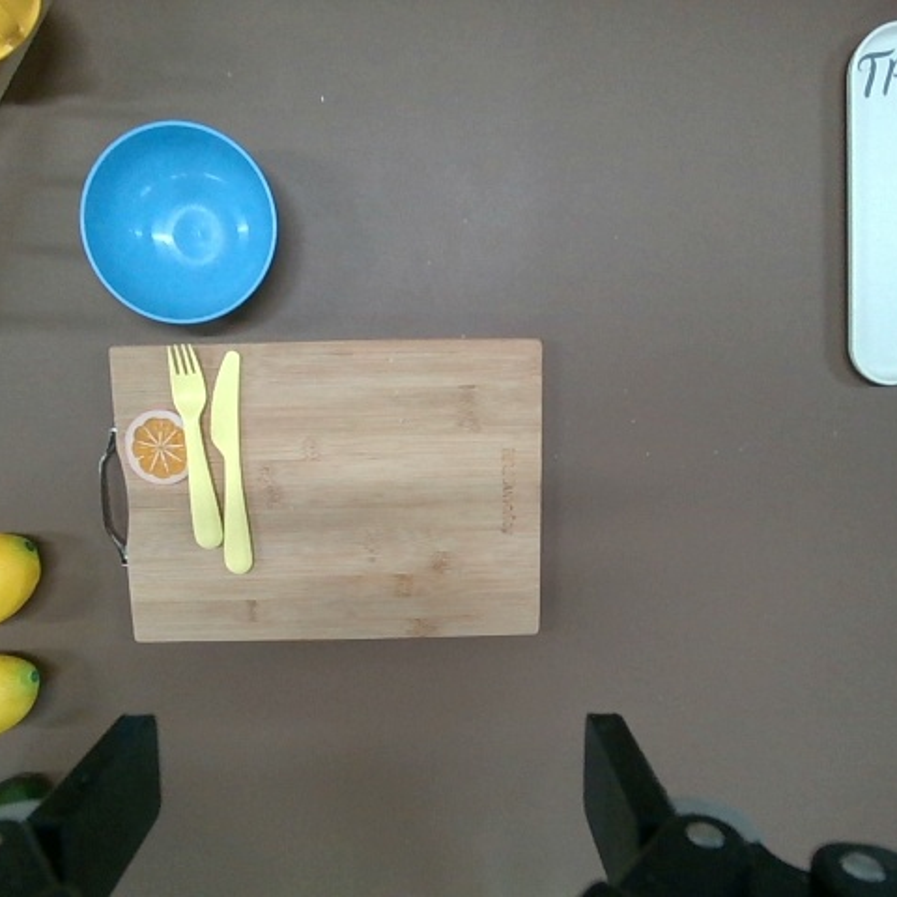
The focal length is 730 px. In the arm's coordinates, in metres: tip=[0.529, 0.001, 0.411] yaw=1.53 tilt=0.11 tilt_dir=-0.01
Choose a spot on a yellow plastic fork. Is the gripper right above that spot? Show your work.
Yellow plastic fork: pixel (185, 378)
Where the gripper would land: (403, 436)
Offset right in the image ≈ -0.162 m
Offset up in the image ≈ 0.049 m
Image right, in the arm's axes = (cos(yaw), sin(yaw)) = (cos(1.53), sin(1.53)) = (0.041, 0.999)
Image up, in the arm's axes = (-sin(yaw), cos(yaw)) = (-0.999, 0.041)
Move = offset right × image right + offset up × image up = -0.162 × (0.041, 0.999) + 0.049 × (-0.999, 0.041) = (-0.056, -0.160) m
Goal = tip + move = (0.529, 0.001) + (-0.056, -0.160) = (0.473, -0.159) m
Length of the move = √((-0.056)² + (-0.160)²) = 0.170 m
Lined up (within 0.02 m)? 0.170 ≥ 0.02, so no
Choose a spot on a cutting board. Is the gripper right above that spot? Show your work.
Cutting board: pixel (395, 449)
Where the gripper would land: (403, 436)
Offset right in the image ≈ -0.007 m
Offset up in the image ≈ -0.009 m
Image right, in the arm's axes = (cos(yaw), sin(yaw)) = (cos(1.53), sin(1.53)) = (0.041, 0.999)
Image up, in the arm's axes = (-sin(yaw), cos(yaw)) = (-0.999, 0.041)
Move = offset right × image right + offset up × image up = -0.007 × (0.041, 0.999) + (-0.009) × (-0.999, 0.041) = (0.009, -0.007) m
Goal = tip + move = (0.529, 0.001) + (0.009, -0.007) = (0.538, -0.006) m
Length of the move = √(0.009² + (-0.007)²) = 0.011 m
Lined up (within 0.02 m)? 0.011 < 0.02, so yes
